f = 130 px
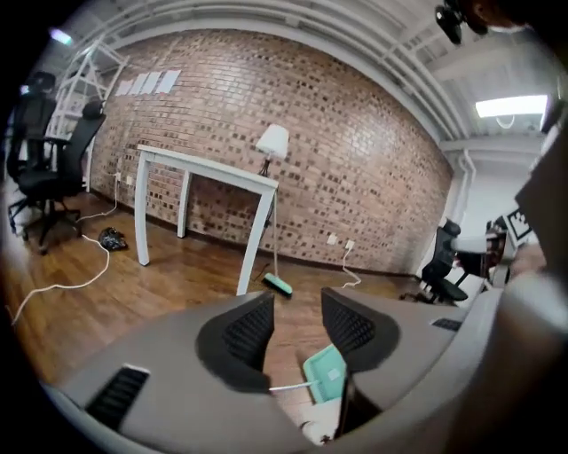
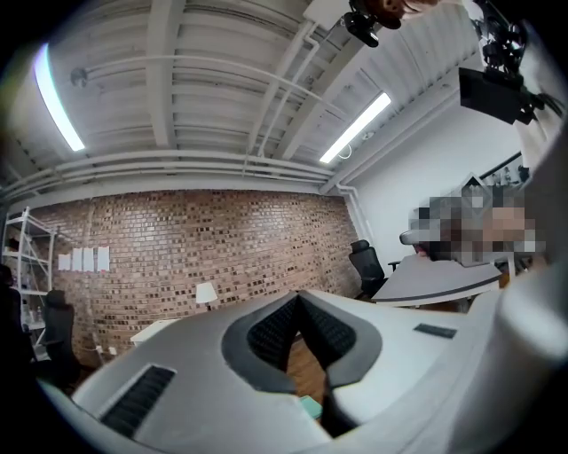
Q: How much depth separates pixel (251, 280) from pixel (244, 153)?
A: 32 cm
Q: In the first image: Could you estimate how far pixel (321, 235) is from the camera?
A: 134 cm
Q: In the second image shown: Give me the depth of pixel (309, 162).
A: 251 cm
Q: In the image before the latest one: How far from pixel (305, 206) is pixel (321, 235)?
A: 35 cm
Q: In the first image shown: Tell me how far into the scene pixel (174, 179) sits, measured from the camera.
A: 96 cm
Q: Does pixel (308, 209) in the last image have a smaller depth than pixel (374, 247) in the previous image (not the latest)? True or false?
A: false
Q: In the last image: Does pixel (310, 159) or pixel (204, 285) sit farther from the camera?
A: pixel (310, 159)
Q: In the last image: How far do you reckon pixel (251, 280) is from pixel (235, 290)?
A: 23 cm
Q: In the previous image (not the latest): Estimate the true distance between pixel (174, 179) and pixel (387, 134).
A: 220 cm
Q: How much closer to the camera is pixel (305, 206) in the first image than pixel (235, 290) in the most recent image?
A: 20 cm
